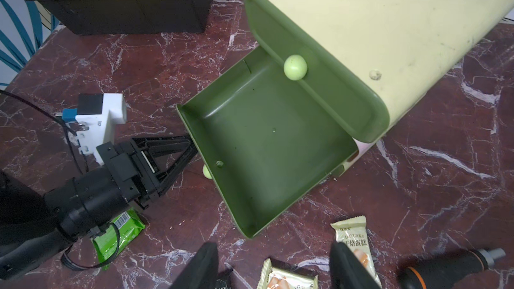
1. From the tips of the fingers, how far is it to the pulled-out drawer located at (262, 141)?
24.0 centimeters
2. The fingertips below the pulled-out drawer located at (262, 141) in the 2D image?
yes
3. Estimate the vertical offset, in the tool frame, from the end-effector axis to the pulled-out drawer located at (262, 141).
down by 7.4 centimeters
